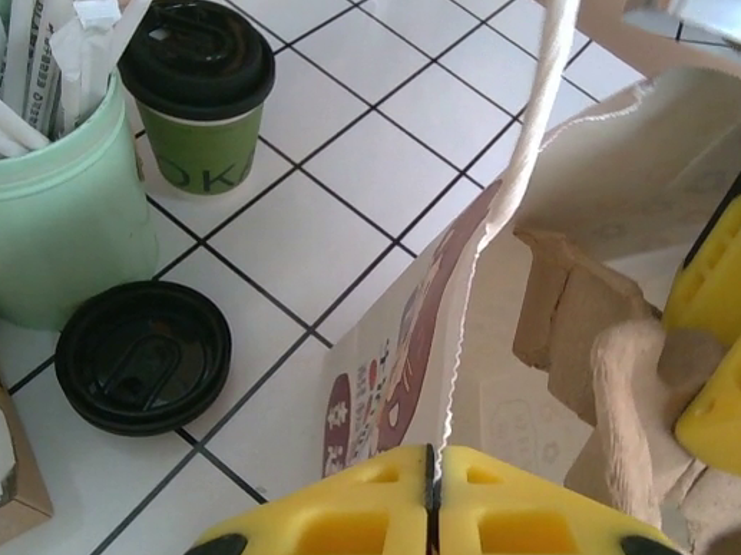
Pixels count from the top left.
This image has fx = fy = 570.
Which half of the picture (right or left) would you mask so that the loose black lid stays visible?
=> Right.
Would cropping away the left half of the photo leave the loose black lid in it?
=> No.
